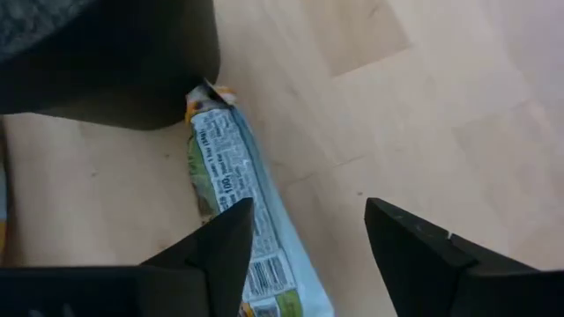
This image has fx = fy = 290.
| shift to point the fingers at the blue granola bar @ (x=244, y=187) | 27 mm left; 1 mm up |
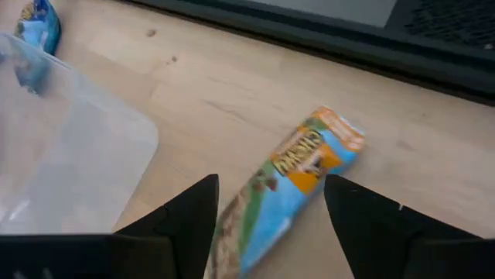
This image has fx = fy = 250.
| shift to point the fingers at the black frame rail @ (x=325, y=39) | 40 mm right; 61 mm up |
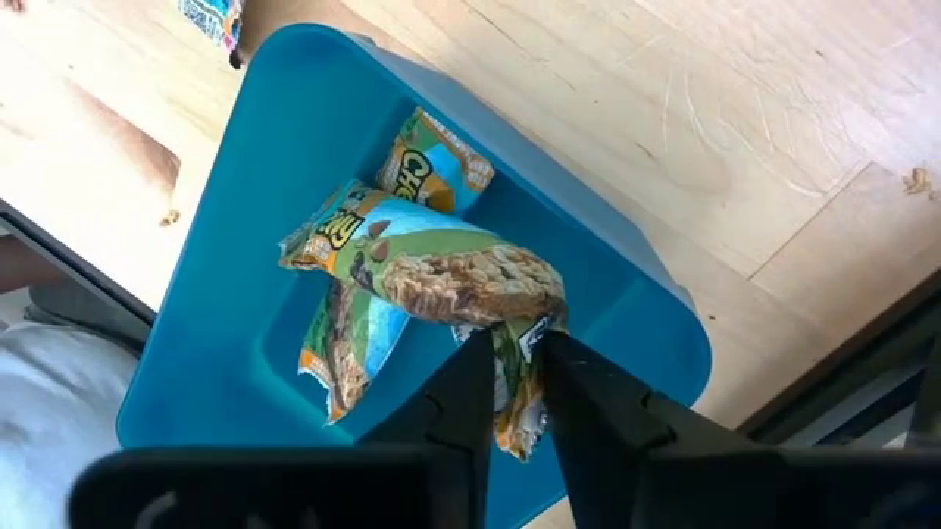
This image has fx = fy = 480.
| shift to point the fingers at the green-and-beige bar @ (x=430, y=272) | 21 mm left; 15 mm up |
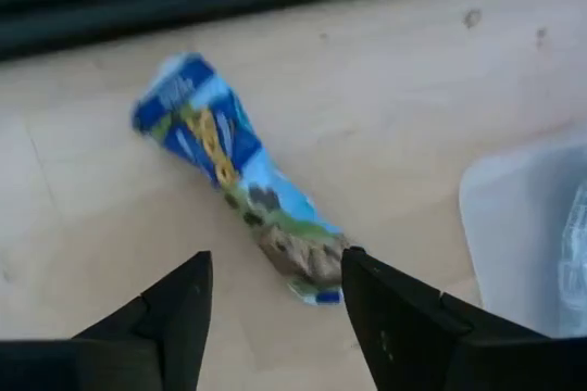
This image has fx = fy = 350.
| shift to point the fingers at the shiny blue wrapped granola bar @ (x=237, y=176) | 12 mm left; 18 mm up |
